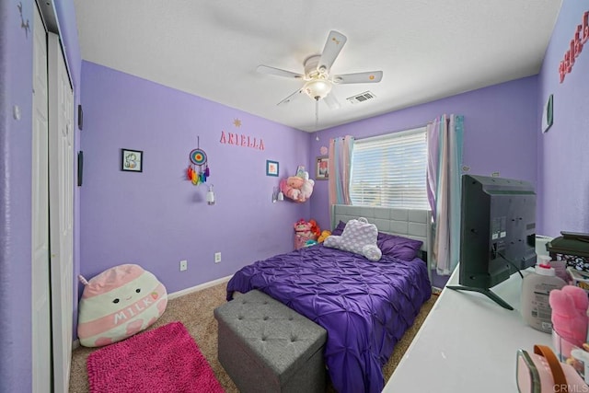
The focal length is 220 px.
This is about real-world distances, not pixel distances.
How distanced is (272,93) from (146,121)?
137 centimetres

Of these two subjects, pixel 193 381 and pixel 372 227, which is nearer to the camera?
pixel 193 381

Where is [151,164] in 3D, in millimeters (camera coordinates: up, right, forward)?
(343, -1523, 2314)

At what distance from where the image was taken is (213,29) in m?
1.54

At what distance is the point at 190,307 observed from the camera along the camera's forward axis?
7.48 feet

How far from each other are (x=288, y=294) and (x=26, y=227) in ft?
4.44

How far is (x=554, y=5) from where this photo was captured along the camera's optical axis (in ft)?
4.24

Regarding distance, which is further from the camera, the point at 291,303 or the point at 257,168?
the point at 257,168

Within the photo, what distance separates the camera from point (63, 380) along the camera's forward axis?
104cm

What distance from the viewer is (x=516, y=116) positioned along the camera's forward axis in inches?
83.5

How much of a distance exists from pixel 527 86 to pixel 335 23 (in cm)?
202

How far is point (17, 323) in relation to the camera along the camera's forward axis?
51 cm

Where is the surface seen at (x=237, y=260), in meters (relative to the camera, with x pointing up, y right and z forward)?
(-0.91, -0.80, 3.08)

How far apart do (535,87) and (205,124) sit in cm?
340

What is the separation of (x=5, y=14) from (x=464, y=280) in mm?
1573

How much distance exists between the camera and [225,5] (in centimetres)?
135

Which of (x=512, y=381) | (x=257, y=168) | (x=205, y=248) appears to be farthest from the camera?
(x=257, y=168)

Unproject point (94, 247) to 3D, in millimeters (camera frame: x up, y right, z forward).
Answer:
(-463, -1831, 1989)

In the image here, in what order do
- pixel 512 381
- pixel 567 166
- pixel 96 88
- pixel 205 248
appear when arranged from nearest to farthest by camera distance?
1. pixel 512 381
2. pixel 567 166
3. pixel 96 88
4. pixel 205 248

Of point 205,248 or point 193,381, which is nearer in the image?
point 193,381

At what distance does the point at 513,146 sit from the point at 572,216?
4.42 ft

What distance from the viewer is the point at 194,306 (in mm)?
2299

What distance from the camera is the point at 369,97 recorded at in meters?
2.55
